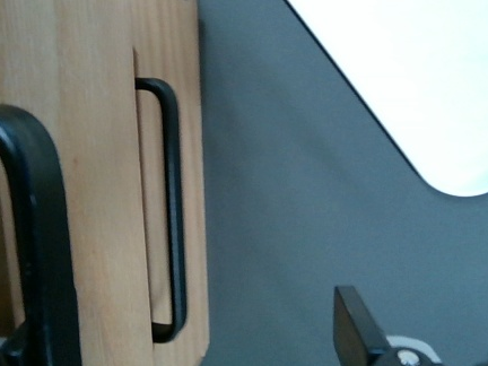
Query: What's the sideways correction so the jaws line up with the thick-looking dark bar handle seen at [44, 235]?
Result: left by 4.1 centimetres
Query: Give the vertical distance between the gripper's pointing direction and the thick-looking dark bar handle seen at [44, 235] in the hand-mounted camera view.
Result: up by 3.3 centimetres
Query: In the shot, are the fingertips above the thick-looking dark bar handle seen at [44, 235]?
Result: no
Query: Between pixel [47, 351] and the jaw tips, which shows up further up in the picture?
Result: the jaw tips
